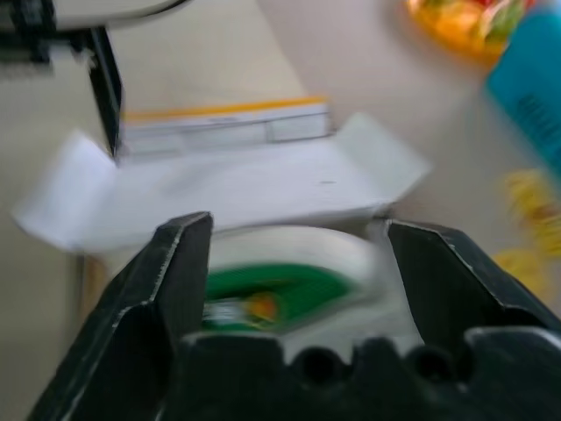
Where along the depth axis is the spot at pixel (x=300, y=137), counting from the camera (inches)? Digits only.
9.9

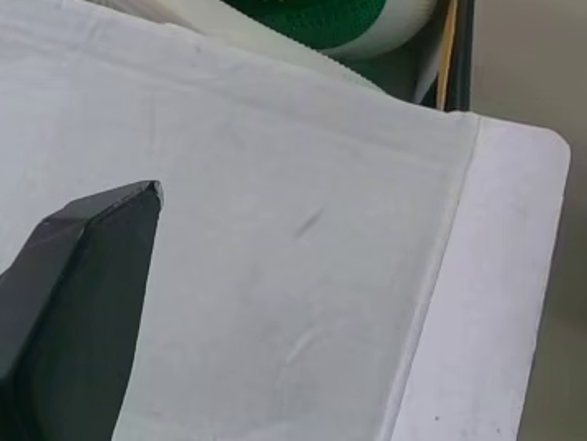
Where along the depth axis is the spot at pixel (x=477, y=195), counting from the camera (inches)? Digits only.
5.1

